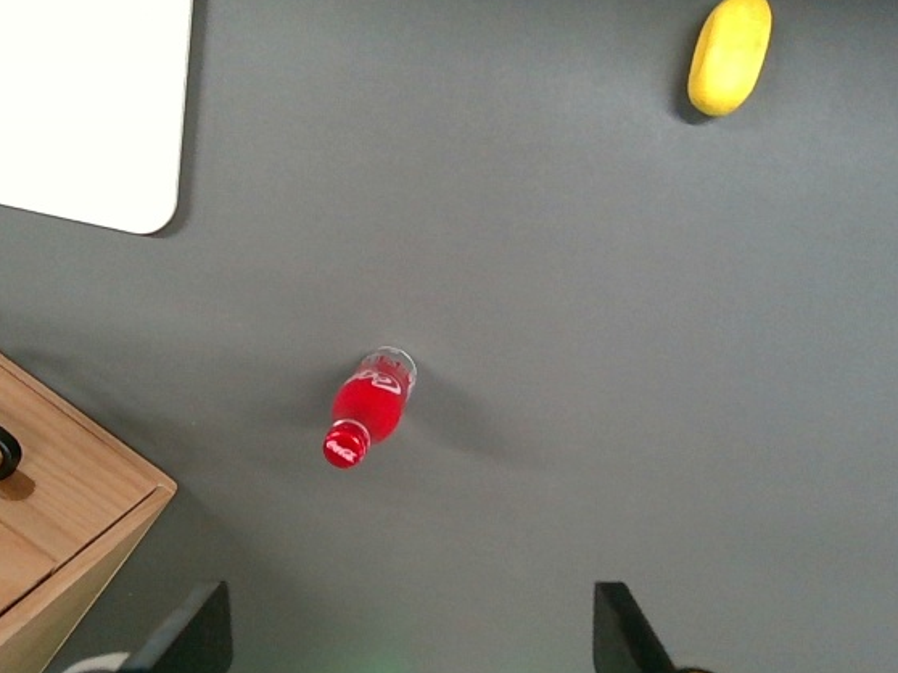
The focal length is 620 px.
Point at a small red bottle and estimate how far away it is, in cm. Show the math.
Pixel: (369, 401)
Endpoints: (338, 393), (397, 422)
Size in pixels = √((397 − 338)² + (422 − 393)²) = 66 px
Actual size ≈ 4.9 cm
Depth = focal length × actual size ÷ size in pixels = 620 × 4.9 ÷ 66 = 46.0 cm
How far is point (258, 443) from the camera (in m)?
0.616
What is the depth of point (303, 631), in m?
0.679
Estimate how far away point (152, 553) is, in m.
0.660
